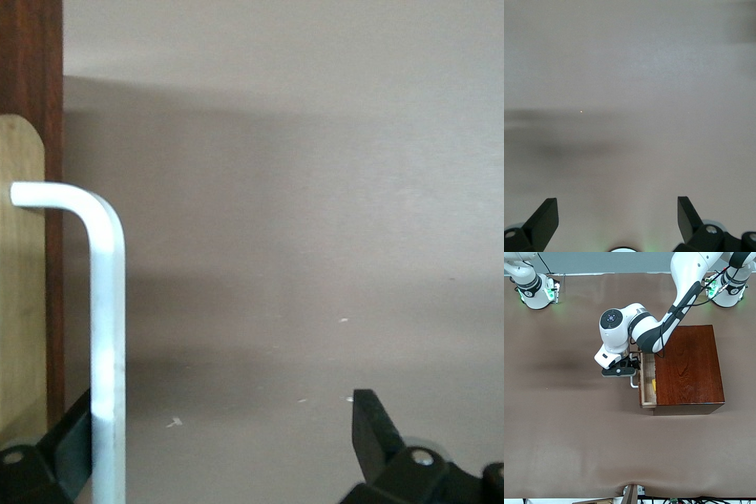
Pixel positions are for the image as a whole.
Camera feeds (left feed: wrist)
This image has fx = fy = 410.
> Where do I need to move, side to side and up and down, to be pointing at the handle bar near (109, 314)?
left: 3.6 cm, up: 4.7 cm
